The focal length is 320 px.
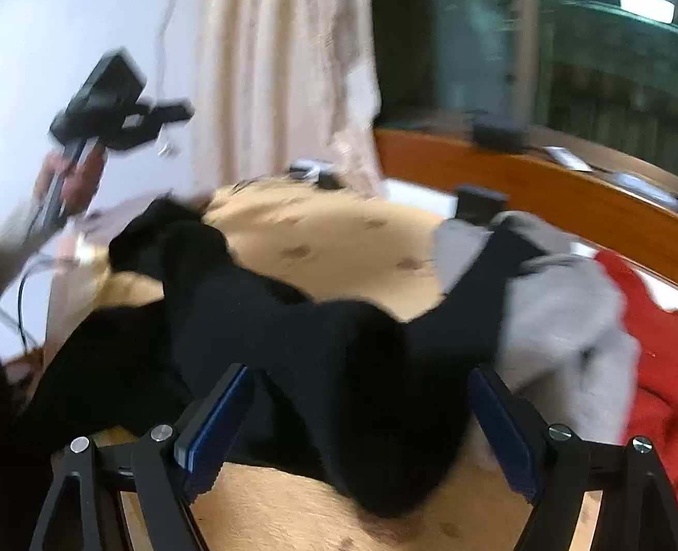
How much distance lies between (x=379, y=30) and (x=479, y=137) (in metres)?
0.50

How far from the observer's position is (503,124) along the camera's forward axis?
0.48 meters

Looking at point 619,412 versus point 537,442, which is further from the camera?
point 619,412

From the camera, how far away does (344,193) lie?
0.76 meters

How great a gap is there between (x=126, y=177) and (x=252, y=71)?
70.0cm

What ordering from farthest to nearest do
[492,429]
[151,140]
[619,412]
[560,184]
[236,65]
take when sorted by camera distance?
[236,65]
[560,184]
[151,140]
[619,412]
[492,429]

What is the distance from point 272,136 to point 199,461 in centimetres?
97.3

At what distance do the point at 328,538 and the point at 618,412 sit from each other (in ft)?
0.65

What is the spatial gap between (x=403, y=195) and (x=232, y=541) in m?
0.70

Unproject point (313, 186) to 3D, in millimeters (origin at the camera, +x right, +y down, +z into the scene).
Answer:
(-69, -233, 813)

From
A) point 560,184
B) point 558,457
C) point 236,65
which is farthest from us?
point 236,65

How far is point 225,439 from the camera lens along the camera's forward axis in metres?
0.09

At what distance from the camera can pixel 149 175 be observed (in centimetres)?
113.9

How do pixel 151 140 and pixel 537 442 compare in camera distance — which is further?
pixel 151 140

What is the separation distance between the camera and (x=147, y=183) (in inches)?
45.27

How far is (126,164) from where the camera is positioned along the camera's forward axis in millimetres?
1052

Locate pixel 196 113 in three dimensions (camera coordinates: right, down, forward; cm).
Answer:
(-58.9, -65.6, 108.1)

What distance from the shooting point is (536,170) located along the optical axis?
456mm

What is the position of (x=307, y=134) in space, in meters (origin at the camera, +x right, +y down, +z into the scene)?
(-0.096, -0.417, 0.877)

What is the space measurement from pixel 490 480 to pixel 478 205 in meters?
0.48

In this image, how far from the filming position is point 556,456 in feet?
0.18

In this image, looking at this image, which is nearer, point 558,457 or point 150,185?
point 558,457

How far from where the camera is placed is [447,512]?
0.505 feet
